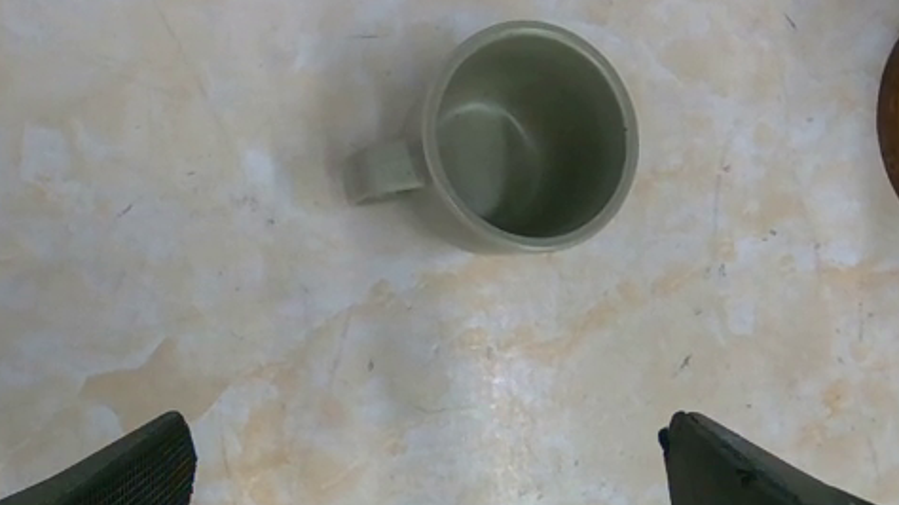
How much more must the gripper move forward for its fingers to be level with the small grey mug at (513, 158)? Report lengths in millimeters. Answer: About 145 mm
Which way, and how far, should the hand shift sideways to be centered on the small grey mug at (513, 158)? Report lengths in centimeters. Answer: Right: 2.9 cm
